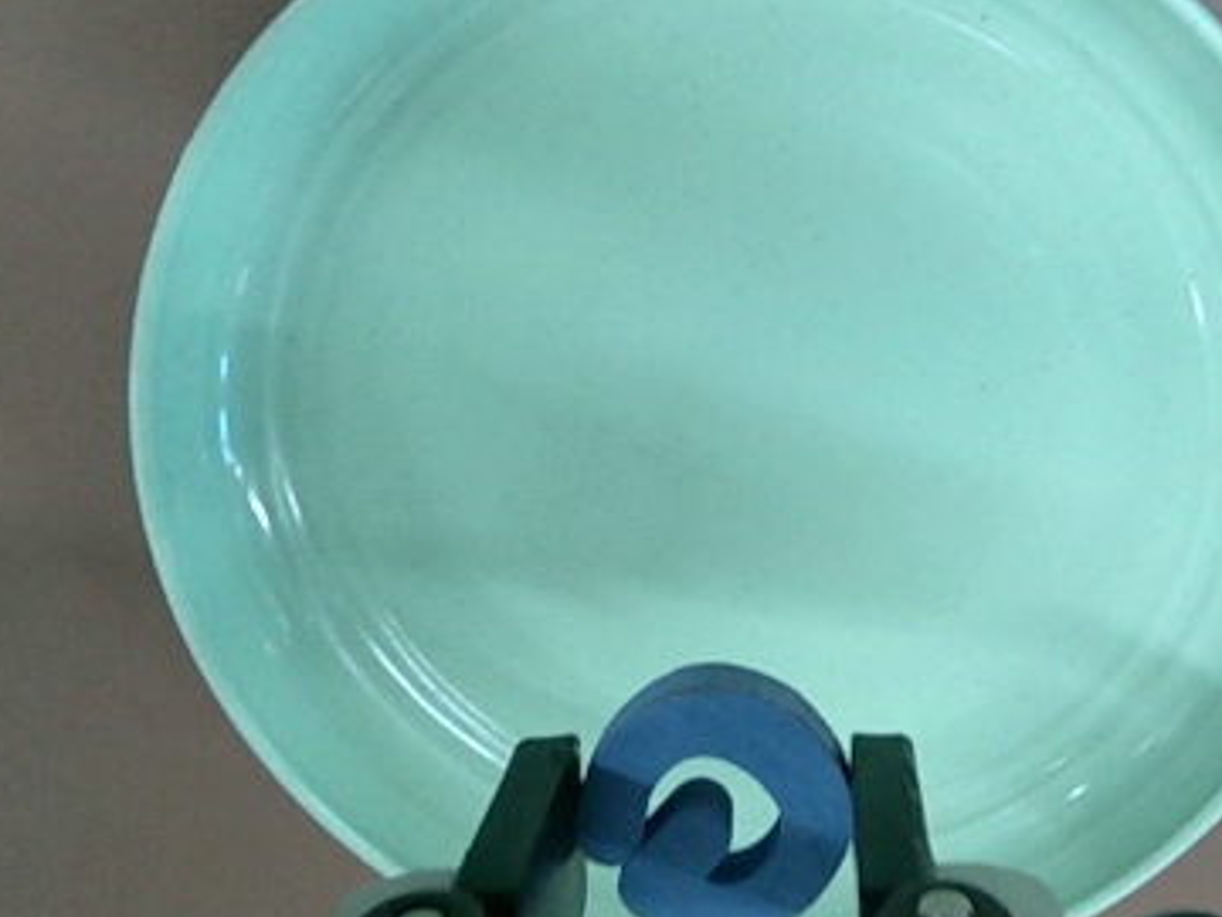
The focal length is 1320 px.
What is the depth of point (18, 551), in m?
0.24
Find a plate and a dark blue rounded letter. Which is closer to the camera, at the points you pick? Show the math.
Plate: pixel (758, 358), depth ≈ 22.4 cm
Dark blue rounded letter: pixel (707, 813), depth ≈ 15.0 cm
Compare the depths: 15.0 < 22.4
Answer: dark blue rounded letter
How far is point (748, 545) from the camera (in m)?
0.23
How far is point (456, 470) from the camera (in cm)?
23.2
